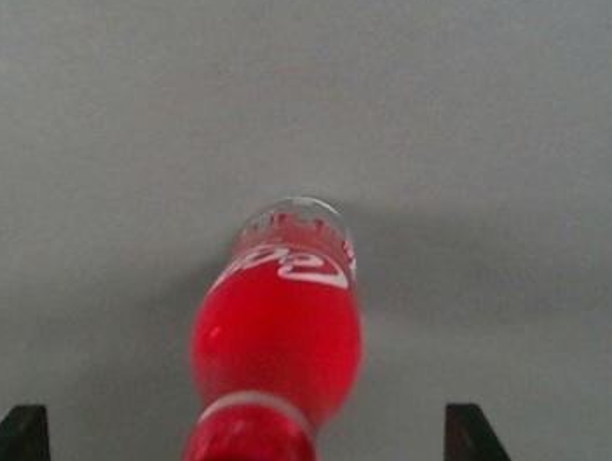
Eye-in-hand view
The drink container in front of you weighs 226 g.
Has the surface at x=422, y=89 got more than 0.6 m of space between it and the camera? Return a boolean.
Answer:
False
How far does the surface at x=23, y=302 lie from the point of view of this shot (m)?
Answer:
0.307 m
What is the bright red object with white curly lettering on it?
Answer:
A Coca-Cola bottle
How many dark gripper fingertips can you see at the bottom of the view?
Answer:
There are two dark fingertips in view.
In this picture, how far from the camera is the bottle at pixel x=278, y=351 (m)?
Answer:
0.163 m
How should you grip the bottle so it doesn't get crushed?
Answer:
Gently, around its body
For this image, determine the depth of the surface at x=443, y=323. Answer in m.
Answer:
0.307 m
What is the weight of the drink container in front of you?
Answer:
It weighs 226 g.
